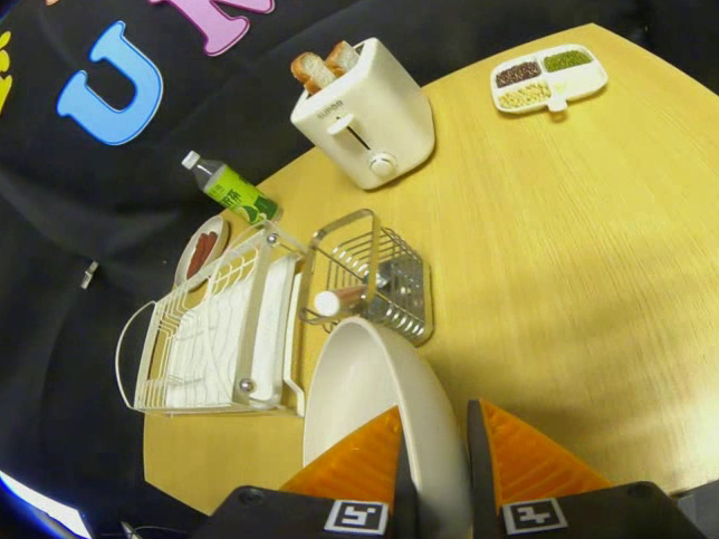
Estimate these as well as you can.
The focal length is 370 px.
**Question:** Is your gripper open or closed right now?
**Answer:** My gripper is partly closed, with the edge of a white bowl between its fingers.

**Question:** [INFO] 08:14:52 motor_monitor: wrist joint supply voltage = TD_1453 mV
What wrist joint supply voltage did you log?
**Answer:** The logged wrist joint supply voltage was TD_1453 mV.

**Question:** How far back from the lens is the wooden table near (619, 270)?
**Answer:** 21.6 cm

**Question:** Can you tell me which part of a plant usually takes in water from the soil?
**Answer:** The roots usually take in water from the soil.

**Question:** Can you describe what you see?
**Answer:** I see a light wooden table with kitchen items on it, including a toaster with bread, a dish rack and a white bowl between my orange gripper fingers.

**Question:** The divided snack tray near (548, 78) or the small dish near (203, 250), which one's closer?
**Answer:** The divided snack tray

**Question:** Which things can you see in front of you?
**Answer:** Toaster, bread, green-labelled bottle, dish rack, wire basket, white bowl, divided tray, plate, table

